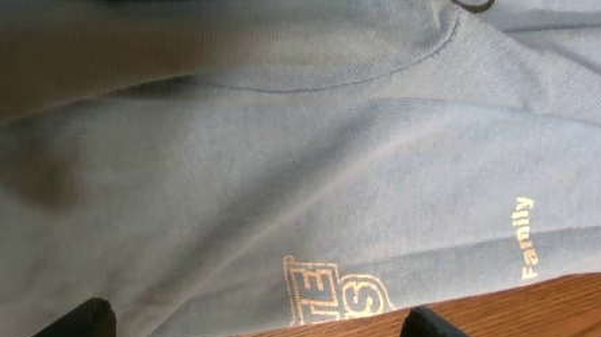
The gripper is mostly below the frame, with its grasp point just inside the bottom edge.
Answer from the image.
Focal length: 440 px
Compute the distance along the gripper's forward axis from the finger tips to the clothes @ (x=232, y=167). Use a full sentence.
Projected onto the approach axis, the distance from the fingertips to the clothes @ (x=232, y=167) comes to 4.8 centimetres.
